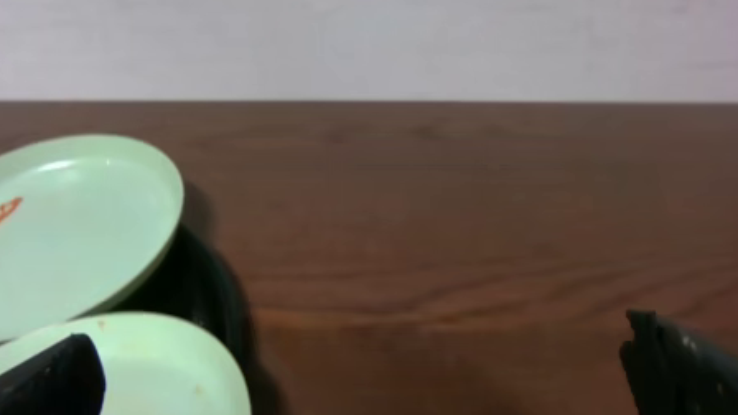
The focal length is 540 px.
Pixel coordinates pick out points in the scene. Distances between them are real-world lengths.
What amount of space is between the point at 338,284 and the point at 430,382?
9.4 cm

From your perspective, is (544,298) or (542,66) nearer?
(544,298)

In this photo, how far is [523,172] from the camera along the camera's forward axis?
500 millimetres

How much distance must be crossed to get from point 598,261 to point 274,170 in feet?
0.910

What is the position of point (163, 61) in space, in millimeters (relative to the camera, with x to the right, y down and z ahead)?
(-228, -162, 575)

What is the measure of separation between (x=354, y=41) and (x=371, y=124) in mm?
94

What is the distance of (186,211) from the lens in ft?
1.402

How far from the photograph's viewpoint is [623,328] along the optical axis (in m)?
0.341

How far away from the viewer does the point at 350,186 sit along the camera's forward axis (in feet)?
1.533

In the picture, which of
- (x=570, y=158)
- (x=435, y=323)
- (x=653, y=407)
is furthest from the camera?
(x=570, y=158)

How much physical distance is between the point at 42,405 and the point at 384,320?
0.270 meters

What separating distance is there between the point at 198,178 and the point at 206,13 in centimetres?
19.7

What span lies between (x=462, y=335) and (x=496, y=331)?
2.2 cm

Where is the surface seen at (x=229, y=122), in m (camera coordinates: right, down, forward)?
(-0.149, -0.091, 0.564)

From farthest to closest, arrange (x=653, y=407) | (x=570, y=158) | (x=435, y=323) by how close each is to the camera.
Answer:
(x=570, y=158) → (x=435, y=323) → (x=653, y=407)

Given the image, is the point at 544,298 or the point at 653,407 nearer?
the point at 653,407

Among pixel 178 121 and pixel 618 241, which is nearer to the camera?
pixel 618 241

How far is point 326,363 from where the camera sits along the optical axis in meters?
0.309

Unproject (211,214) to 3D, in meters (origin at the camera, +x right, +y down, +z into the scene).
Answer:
(-0.126, 0.006, 0.424)

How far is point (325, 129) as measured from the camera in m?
0.560

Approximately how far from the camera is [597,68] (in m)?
0.616

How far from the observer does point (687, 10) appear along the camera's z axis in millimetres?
582

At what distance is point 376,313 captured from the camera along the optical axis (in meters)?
0.342
